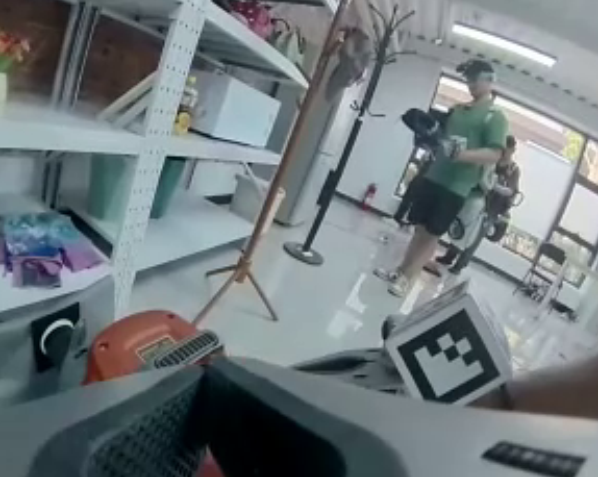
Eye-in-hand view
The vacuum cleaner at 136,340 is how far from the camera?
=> 36.3 cm.
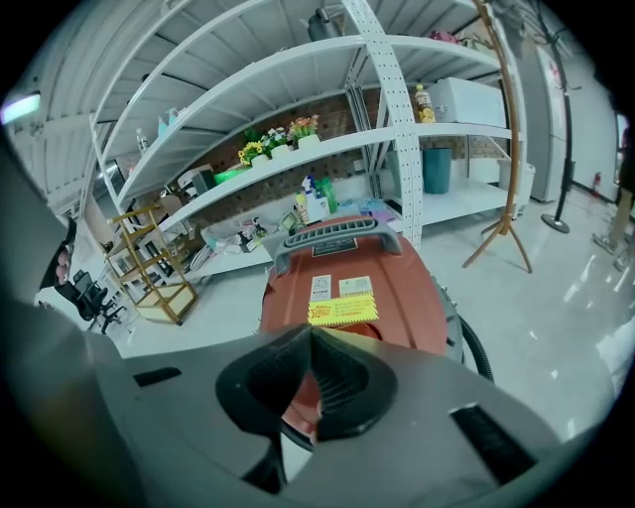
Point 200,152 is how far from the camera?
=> 97.5 cm.
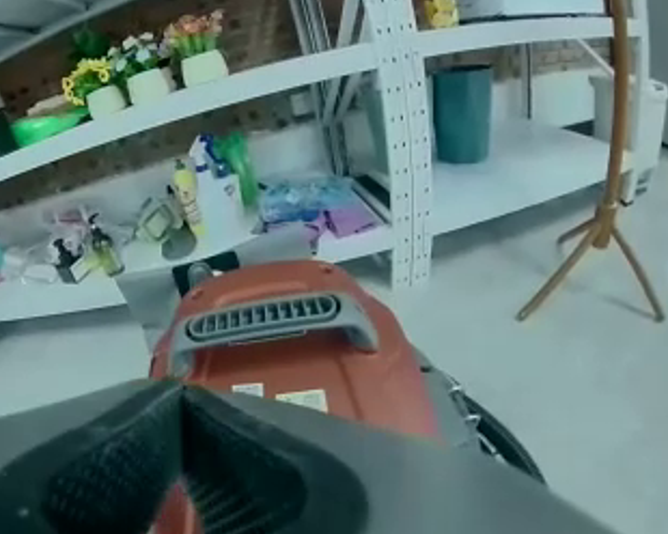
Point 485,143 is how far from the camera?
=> 108.0 cm.
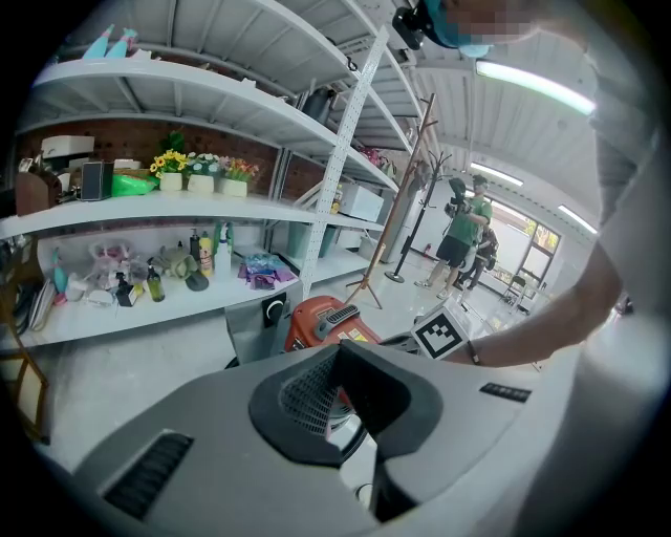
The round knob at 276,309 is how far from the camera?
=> 44.4 cm.
